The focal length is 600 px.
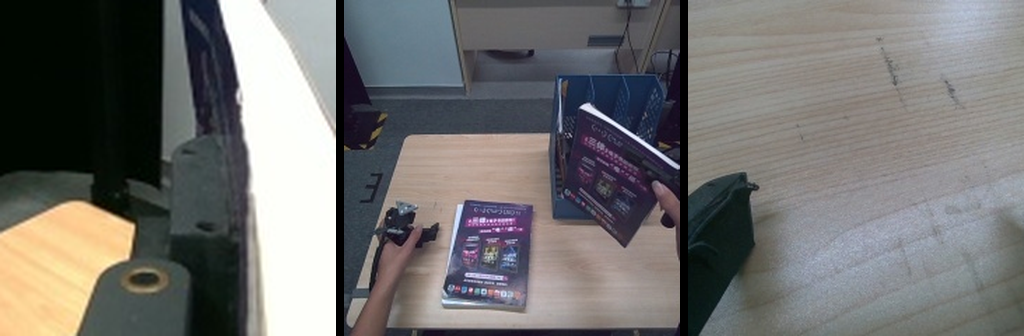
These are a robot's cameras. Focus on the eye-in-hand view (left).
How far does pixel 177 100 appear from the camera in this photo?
206.7cm

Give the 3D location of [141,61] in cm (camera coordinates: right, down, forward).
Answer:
(-7.5, -31.5, 177.3)

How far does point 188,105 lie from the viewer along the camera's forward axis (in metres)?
2.050

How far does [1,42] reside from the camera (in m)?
1.739

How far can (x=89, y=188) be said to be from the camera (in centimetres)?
214.1

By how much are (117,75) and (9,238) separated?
1.083 metres

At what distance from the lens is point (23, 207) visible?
2085 mm

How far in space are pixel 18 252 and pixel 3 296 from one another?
0.286 ft

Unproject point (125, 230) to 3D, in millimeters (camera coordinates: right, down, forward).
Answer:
(-53, 79, 778)

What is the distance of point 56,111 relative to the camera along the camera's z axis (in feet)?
6.373

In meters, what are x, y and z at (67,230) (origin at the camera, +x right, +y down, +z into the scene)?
(-0.128, 0.079, 0.784)

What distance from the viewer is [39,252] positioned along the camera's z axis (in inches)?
29.17

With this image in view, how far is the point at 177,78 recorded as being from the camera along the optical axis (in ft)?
6.643

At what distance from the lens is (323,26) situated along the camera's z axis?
1613 mm
